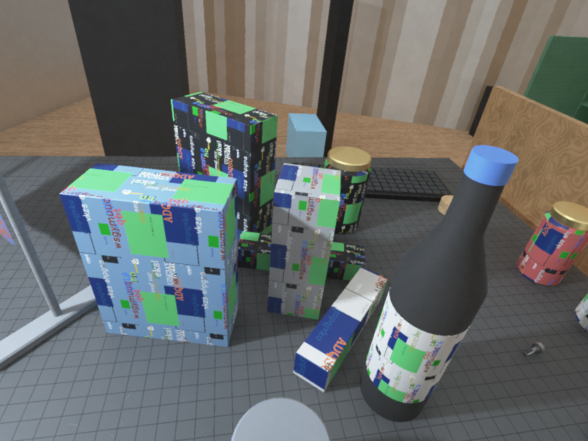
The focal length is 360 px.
camera to the box at <230, 151> distance pls
A: 5.0 inches
B: 42.8 inches
C: 20.9 inches
D: 10.2 inches
C
Tell me the distance from the viewpoint to the jar at <556, 243>.
A: 21.6 inches
B: 10.9 inches
A
what depth is the point at <127, 177> at
A: 14.5 inches
B: 28.8 inches
A
